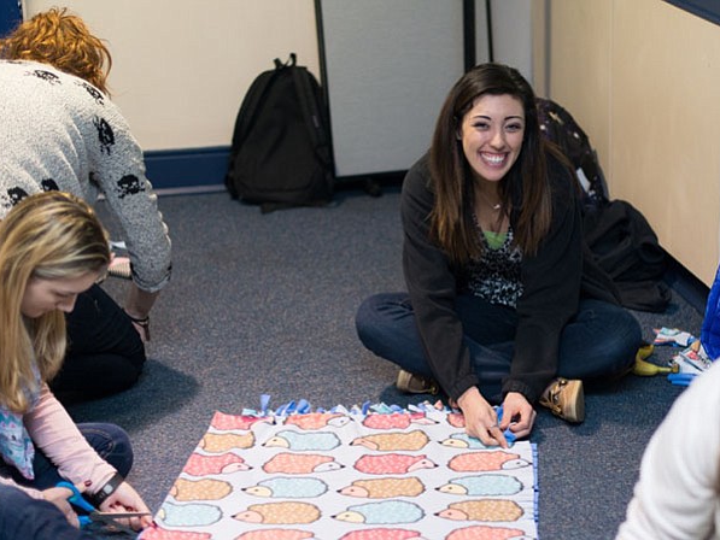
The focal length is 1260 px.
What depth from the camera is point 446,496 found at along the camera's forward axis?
2.22m

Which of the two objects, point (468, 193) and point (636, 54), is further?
point (636, 54)

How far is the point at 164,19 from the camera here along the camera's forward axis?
13.9 ft

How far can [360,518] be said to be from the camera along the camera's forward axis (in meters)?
2.16

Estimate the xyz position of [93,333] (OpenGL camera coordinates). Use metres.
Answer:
(-0.56, -0.13, -2.63)

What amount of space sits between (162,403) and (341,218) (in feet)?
4.71

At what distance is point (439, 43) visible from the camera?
421 centimetres

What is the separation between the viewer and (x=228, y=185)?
431cm

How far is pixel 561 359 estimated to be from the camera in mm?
2579

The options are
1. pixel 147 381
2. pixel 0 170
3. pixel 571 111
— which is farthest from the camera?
pixel 571 111

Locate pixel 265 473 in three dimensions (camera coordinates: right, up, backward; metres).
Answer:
(-0.17, -0.38, -2.34)

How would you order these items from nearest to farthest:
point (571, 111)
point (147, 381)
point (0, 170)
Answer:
point (0, 170) → point (147, 381) → point (571, 111)

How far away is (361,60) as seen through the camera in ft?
13.7

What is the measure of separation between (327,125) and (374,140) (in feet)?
0.55

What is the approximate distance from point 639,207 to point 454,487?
1.37 metres

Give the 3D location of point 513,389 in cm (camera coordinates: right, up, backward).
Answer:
(30, -24, -249)

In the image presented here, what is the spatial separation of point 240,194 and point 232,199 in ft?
0.23

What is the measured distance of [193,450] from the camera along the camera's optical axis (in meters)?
2.48

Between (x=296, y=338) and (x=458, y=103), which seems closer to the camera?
(x=458, y=103)

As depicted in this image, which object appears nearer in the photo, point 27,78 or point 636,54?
point 27,78

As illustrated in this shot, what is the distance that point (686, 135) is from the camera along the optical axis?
2950mm

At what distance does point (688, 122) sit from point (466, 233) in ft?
2.41

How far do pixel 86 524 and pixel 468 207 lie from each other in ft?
3.17
